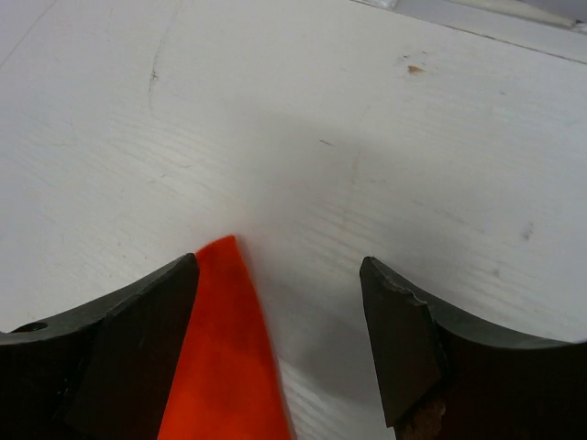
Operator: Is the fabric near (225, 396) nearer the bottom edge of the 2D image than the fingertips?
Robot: Yes.
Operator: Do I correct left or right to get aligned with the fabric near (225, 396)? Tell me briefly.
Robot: Left, no doubt.
